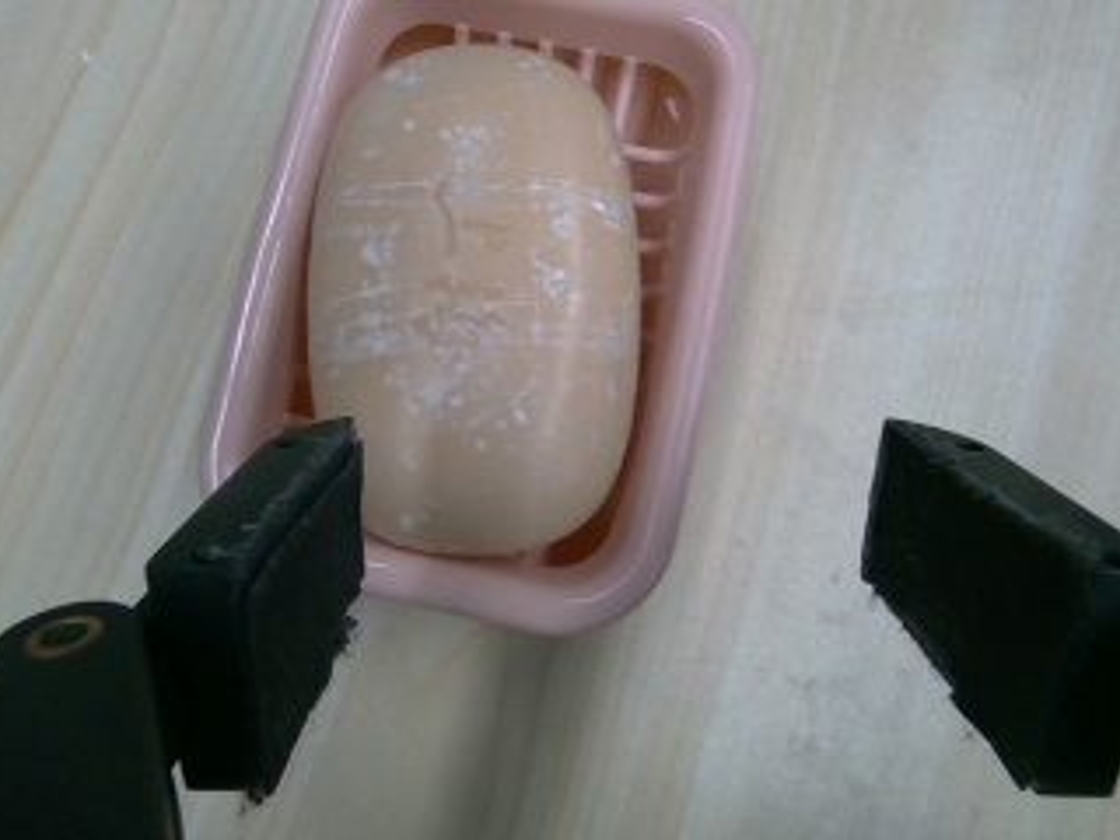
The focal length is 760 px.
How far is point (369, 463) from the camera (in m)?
0.124
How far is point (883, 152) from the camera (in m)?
0.172
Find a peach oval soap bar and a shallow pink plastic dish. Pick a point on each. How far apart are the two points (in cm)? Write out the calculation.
Peach oval soap bar: pixel (474, 295), depth ≈ 12.3 cm
Shallow pink plastic dish: pixel (659, 50), depth ≈ 14.8 cm
Difference in the image plane ≈ 6.2 cm
Depth difference = 14.8 − 12.3 = 2.5 cm
Distance = √(difference in the image plane² + depth difference²) = √(6.2² + 2.5²) = 6.7 cm
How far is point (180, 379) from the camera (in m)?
0.167
